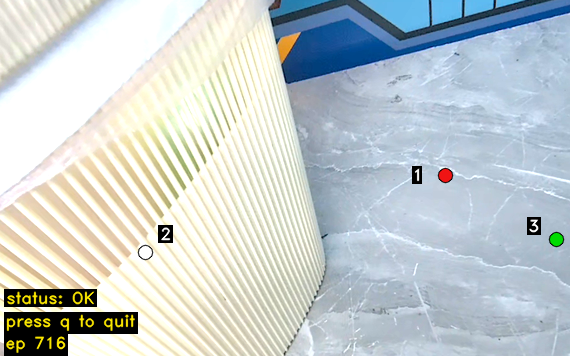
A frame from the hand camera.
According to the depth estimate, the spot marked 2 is 186 millimeters from the camera.
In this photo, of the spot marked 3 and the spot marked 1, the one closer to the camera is the spot marked 3.
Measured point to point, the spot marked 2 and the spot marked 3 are 319 millimeters apart.
